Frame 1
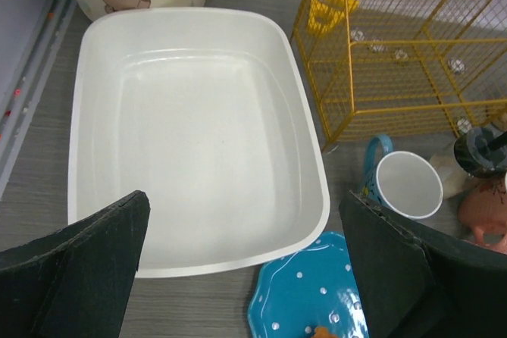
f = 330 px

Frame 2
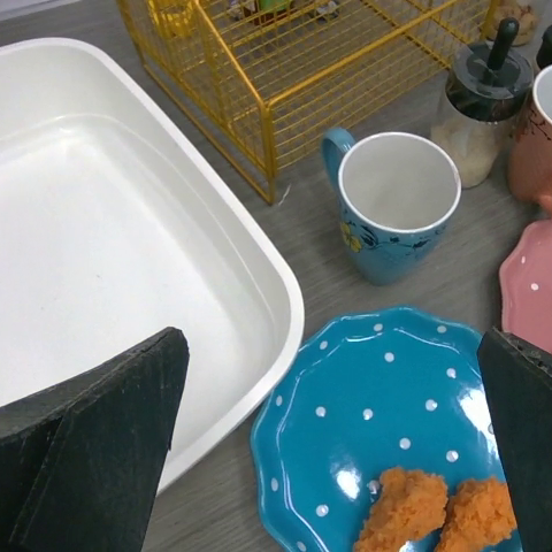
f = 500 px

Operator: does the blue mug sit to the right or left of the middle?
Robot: Right
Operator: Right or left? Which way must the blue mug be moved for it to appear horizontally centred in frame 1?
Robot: Left
